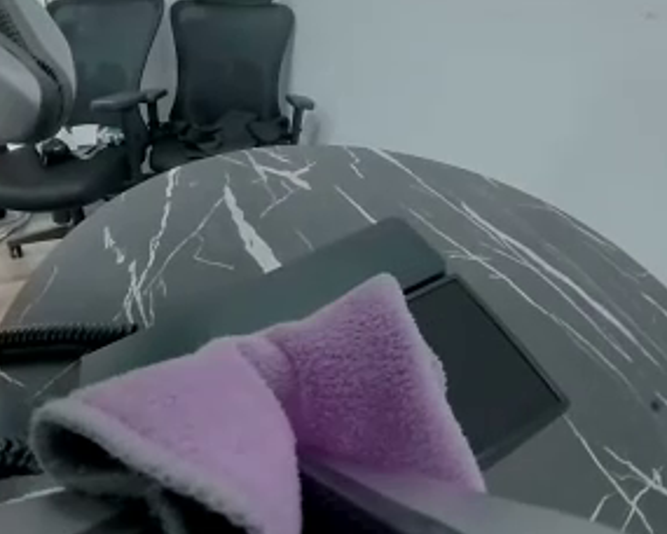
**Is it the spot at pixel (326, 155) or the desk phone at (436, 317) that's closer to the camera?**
the desk phone at (436, 317)

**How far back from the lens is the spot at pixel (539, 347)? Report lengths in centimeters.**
about 28.7 cm

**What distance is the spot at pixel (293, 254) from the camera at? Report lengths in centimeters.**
about 31.7 cm

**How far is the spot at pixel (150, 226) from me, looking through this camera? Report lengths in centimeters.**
about 30.6 cm

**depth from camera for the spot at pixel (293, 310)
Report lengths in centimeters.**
about 15.5 cm

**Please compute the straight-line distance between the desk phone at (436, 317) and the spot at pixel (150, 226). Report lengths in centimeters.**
about 27.6 cm

